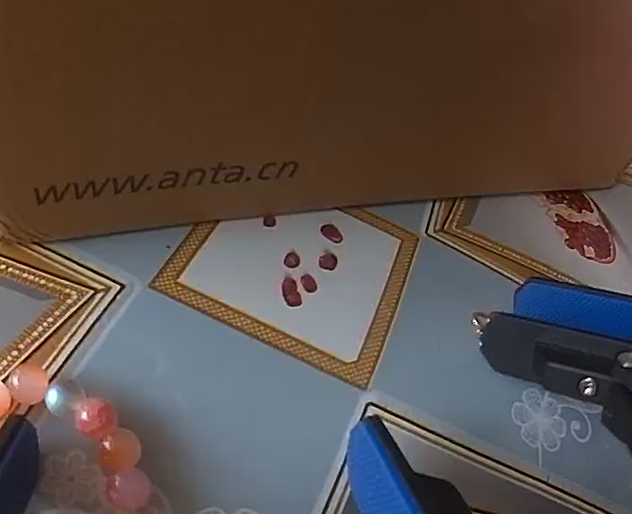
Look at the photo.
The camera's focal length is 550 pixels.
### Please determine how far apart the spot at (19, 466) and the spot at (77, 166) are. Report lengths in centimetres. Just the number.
7.6

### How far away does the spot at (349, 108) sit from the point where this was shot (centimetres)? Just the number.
15.2

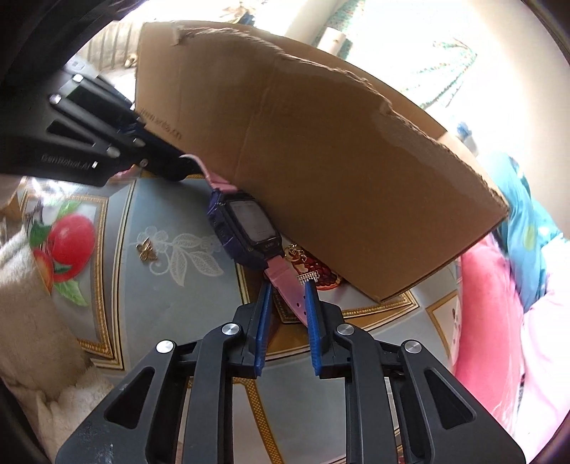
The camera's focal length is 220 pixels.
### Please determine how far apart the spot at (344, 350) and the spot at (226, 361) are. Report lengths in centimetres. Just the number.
4.3

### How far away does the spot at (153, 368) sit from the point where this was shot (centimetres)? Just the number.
5.3

